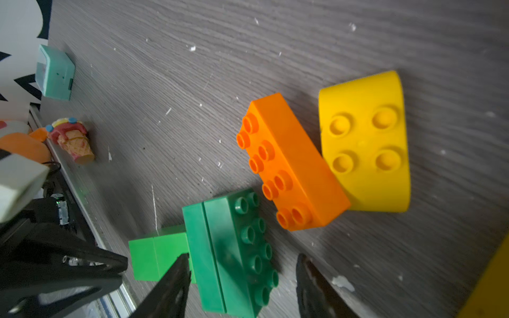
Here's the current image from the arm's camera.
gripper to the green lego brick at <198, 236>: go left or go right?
Left.
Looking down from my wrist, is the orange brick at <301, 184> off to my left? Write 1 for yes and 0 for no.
0
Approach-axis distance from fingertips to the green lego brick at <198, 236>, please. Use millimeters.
~18 mm.
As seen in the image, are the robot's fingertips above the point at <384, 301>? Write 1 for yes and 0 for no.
1.
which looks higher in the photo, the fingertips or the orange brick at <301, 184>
The orange brick at <301, 184>.
